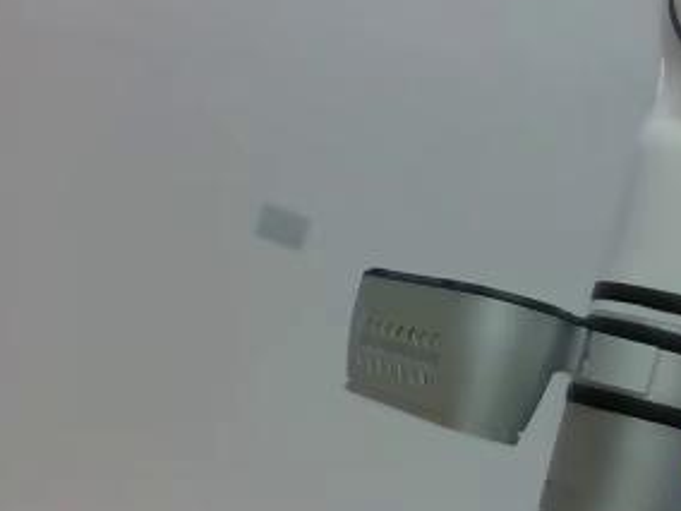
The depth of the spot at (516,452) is 843 millimeters.
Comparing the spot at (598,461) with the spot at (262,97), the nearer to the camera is the spot at (598,461).
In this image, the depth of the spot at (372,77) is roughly 856 millimeters.
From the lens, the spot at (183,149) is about 875 millimeters away.
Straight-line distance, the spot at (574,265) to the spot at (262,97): 207 millimeters.
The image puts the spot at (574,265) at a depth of 837 millimeters.
